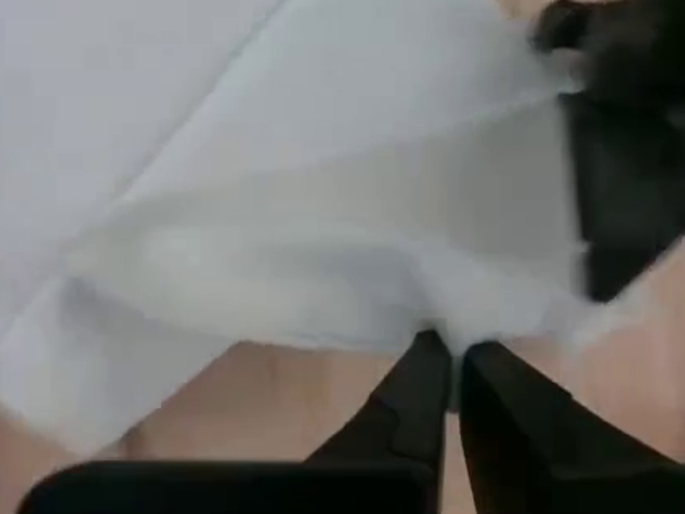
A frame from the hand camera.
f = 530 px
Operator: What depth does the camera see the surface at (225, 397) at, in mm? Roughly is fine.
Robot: About 182 mm
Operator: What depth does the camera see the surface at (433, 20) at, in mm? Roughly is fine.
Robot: About 212 mm
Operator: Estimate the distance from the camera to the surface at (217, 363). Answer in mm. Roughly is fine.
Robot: About 181 mm
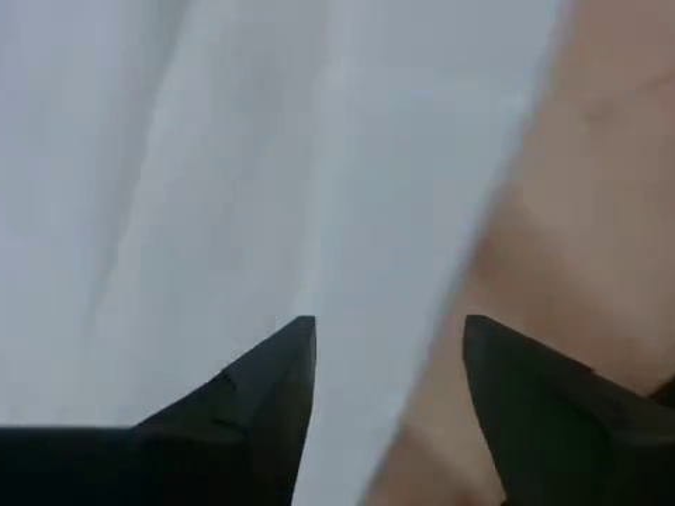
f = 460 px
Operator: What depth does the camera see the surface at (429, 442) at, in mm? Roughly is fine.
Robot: About 208 mm
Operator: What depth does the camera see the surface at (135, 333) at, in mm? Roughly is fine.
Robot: About 203 mm
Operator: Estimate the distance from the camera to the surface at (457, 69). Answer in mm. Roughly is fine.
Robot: About 180 mm
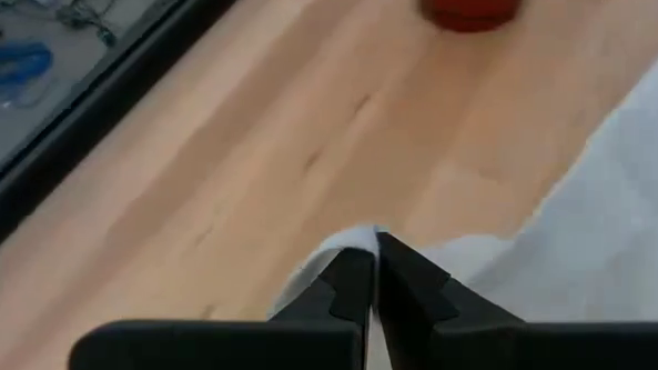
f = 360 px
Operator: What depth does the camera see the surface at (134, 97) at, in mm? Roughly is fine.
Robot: About 227 mm
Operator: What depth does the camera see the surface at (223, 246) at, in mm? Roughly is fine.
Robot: About 176 mm
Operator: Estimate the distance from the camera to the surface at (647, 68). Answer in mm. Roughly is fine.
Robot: About 180 mm
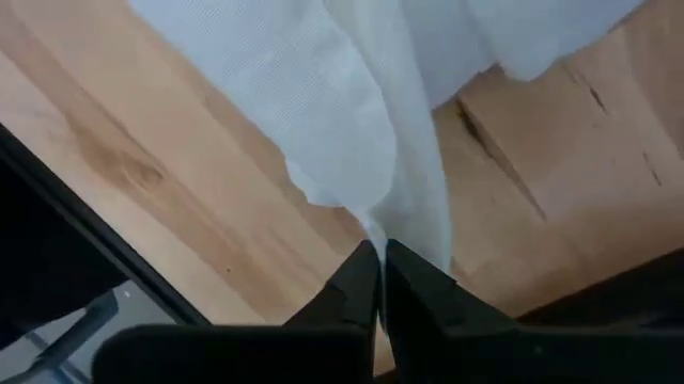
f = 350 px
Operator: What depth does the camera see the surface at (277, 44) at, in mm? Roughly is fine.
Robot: About 120 mm
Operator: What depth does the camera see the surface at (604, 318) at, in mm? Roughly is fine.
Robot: About 139 mm
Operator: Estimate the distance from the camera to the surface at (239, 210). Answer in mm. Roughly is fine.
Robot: About 165 mm
